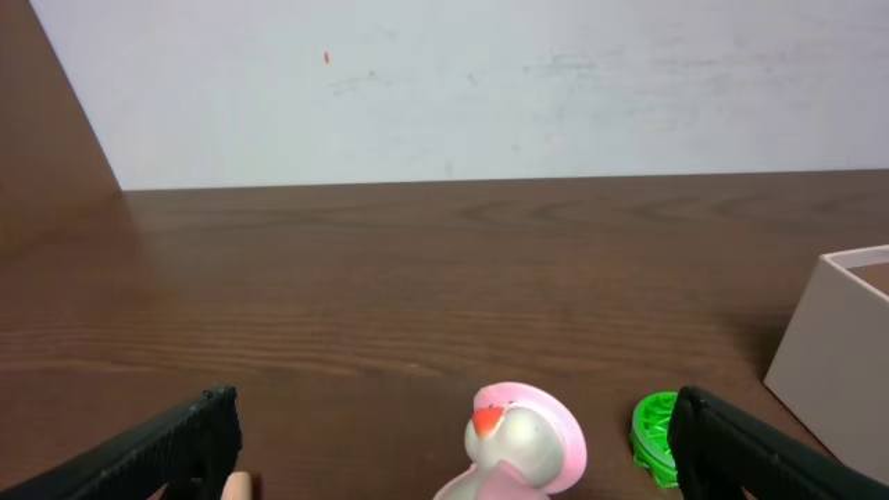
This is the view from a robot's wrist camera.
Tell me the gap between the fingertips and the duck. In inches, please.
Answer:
5.9
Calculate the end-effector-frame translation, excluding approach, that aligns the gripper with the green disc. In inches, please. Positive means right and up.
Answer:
(4.7, -4.9)
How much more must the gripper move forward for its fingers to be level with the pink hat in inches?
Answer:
4.6
